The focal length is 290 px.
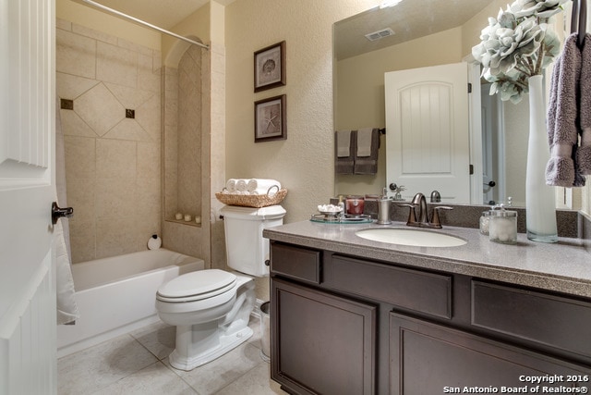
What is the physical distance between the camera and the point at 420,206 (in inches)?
54.2

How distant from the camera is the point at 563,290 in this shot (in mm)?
659

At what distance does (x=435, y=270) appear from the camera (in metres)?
0.87

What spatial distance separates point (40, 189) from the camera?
25.9 inches

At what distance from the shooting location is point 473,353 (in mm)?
807

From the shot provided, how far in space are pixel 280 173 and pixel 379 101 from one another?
0.82 meters

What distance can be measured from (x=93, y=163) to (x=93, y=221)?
1.67ft

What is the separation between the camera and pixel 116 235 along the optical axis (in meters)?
2.62

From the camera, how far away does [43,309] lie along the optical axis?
66 centimetres

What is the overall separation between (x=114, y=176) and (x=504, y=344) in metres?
2.94

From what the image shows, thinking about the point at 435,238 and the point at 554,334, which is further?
the point at 435,238

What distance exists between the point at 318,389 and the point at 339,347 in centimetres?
24

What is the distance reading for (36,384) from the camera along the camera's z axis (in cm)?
56

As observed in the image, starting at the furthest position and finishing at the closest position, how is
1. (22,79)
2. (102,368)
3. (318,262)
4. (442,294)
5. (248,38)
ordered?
(248,38), (102,368), (318,262), (442,294), (22,79)

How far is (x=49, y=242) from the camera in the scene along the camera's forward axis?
30.7 inches

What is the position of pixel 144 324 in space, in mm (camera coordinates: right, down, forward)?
(-1106, 927, 2090)

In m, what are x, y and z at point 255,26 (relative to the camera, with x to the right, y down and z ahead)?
(-0.31, -1.31, 2.19)

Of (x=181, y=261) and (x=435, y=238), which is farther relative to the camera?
(x=181, y=261)

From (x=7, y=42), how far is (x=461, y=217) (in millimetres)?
1560

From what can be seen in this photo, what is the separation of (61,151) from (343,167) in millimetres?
1856

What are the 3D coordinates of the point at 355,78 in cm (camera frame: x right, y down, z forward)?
(35, -70, 168)

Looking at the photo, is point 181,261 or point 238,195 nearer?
point 238,195

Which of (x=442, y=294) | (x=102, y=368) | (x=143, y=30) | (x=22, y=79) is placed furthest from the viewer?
(x=143, y=30)
